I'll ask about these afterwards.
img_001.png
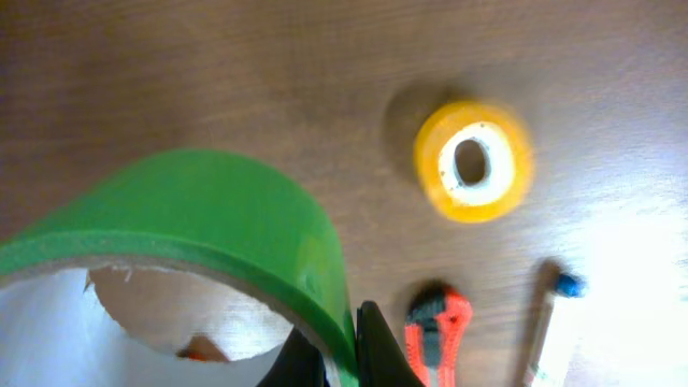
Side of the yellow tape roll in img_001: right.
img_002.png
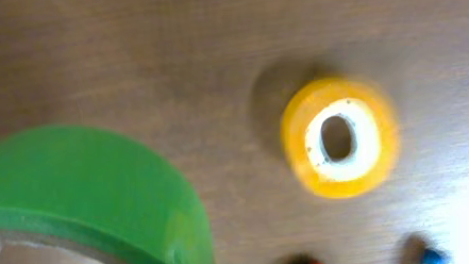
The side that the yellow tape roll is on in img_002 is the right.
